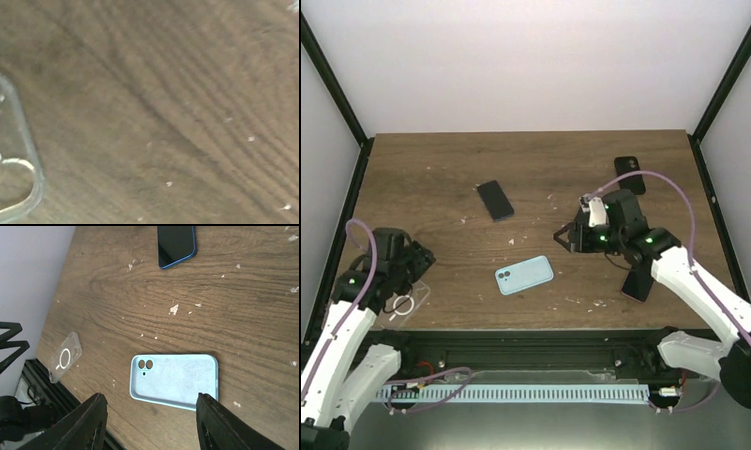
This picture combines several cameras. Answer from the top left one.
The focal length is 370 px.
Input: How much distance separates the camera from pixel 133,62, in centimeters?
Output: 23.1 cm.
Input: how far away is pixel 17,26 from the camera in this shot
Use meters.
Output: 0.205 m.
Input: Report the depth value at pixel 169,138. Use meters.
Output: 0.242 m.
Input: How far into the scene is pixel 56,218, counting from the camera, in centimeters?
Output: 21.4 cm.
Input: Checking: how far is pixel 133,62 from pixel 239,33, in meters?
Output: 0.085 m.
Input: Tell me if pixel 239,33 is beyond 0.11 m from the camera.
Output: Yes.
